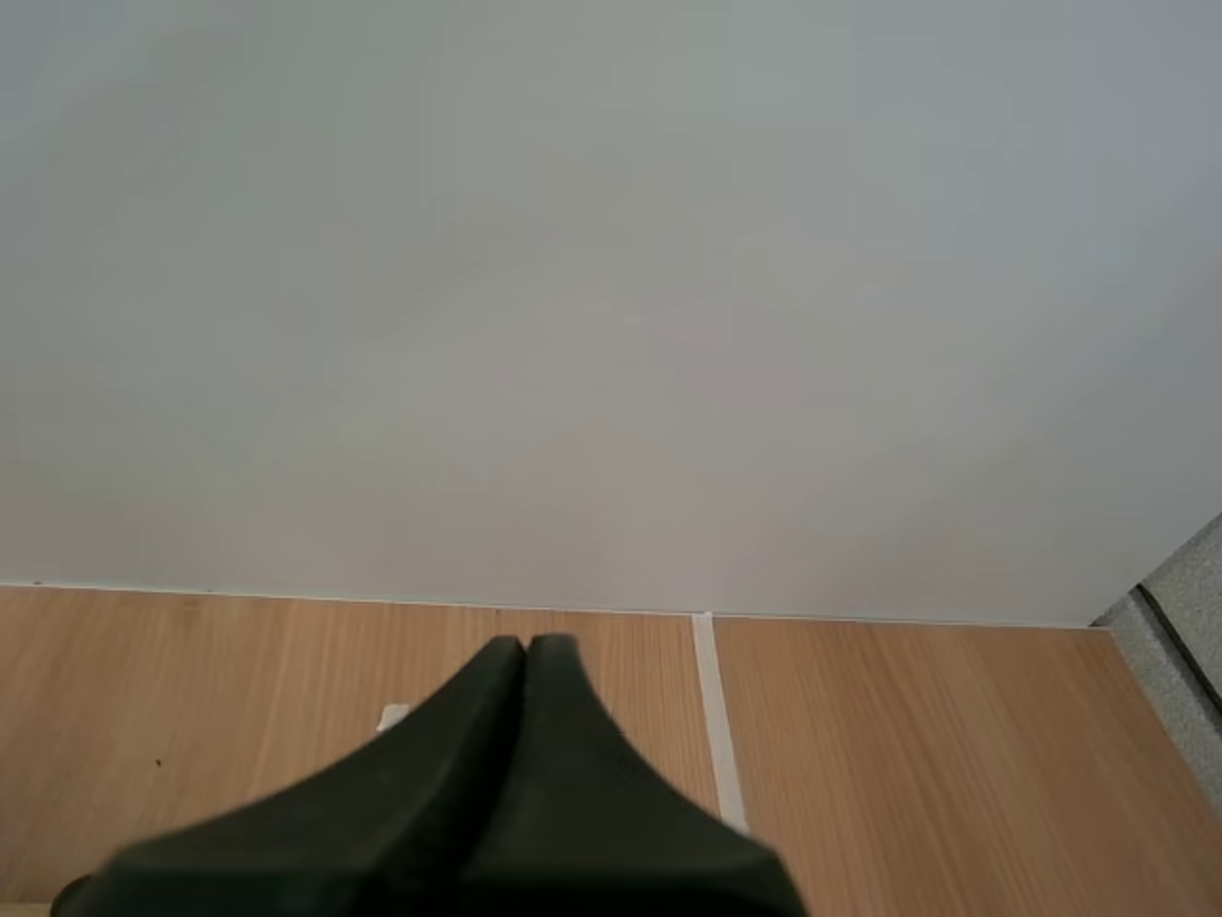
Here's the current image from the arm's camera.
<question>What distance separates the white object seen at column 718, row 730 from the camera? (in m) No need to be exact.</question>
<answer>about 0.38 m</answer>
